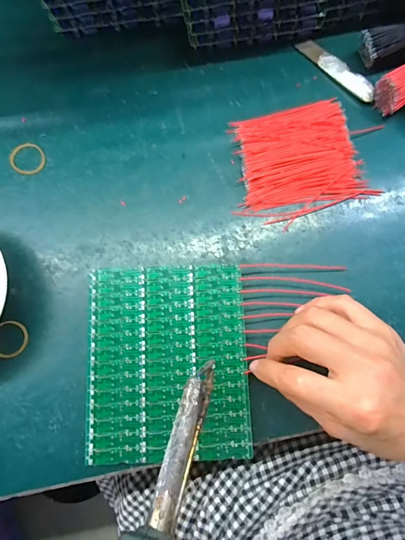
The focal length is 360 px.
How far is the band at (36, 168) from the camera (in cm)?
33.1
